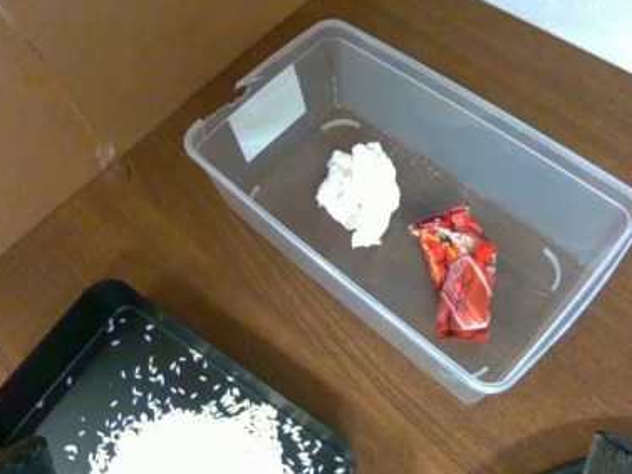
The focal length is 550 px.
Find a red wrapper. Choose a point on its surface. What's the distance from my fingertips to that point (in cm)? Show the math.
Where the fingertips would meet: at (321, 463), depth ≈ 9.5 cm
Red wrapper: at (460, 252), depth ≈ 43.9 cm
Forward = object depth − fingertip depth = 43.9 − 9.5 = 34.4 cm
Right of the fingertips ≈ 10.8 cm
Down from the fingertips ≈ -4.9 cm
Total distance = √(forward² + right² + down²) = √(34.4² + 10.8² + (-4.9)²) = 36.4 cm
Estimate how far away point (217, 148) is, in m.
0.472
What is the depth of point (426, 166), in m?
0.520
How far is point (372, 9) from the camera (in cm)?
62.7
